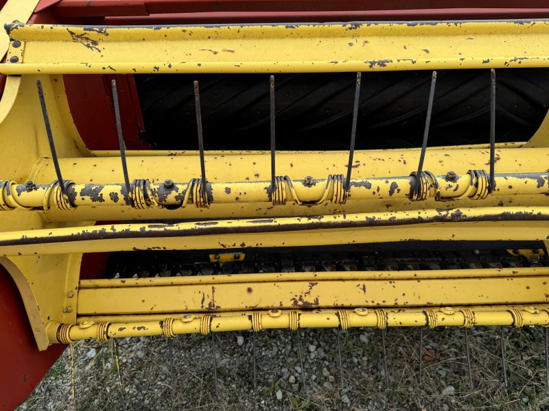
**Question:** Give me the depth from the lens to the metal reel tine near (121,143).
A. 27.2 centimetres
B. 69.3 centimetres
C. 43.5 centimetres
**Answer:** B

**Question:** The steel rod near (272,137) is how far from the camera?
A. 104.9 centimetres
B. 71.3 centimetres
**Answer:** B

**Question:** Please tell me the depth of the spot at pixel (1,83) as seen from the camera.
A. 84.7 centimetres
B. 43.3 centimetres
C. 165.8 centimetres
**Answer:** A

